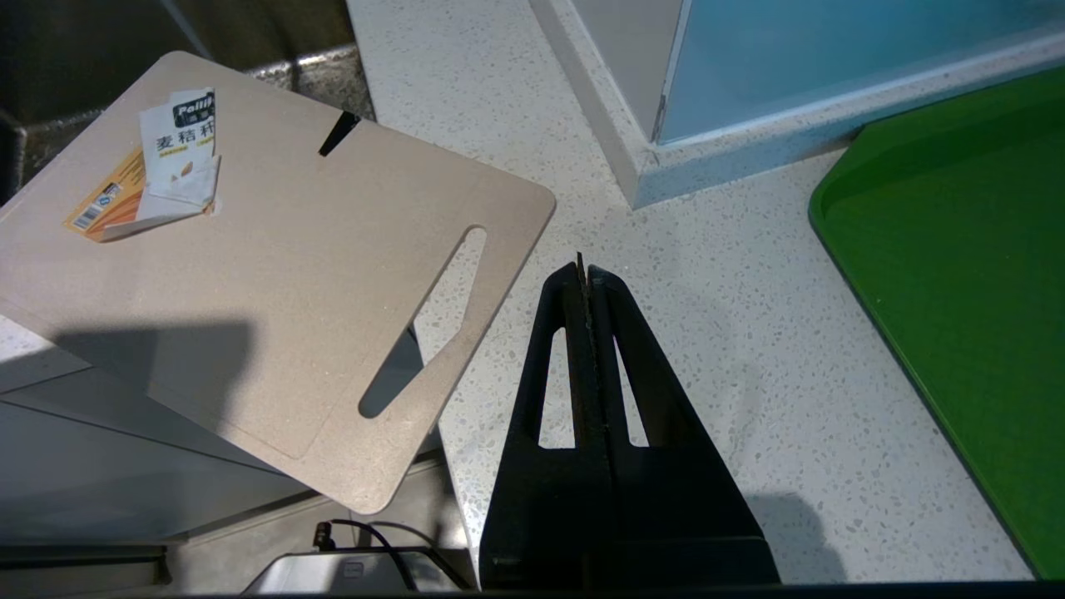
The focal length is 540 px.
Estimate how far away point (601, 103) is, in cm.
36.9
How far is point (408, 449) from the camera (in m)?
0.315
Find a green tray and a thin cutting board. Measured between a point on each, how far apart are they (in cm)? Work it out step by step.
Green tray: at (937, 205), depth ≈ 37.3 cm
Thin cutting board: at (242, 309), depth ≈ 35.6 cm
Difference across the image ≈ 48.4 cm
Depth difference = 37.3 − 35.6 = 1.7 cm
Distance = √(difference across the image² + depth difference²) = √(48.4² + 1.7²) = 48.4 cm
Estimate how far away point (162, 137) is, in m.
0.421
